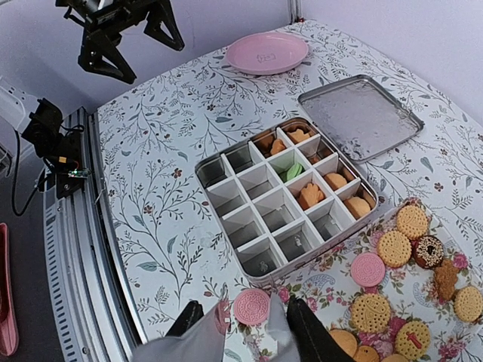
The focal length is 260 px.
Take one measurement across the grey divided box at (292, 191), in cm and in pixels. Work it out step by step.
Physical size ≈ 18.5 cm
Endpoints: (222, 229), (349, 162)
Apparent size = √((349 − 222)² + (229 − 162)²) = 144 px
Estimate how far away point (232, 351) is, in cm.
25.4
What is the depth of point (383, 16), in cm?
47.0
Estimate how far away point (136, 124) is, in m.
0.514
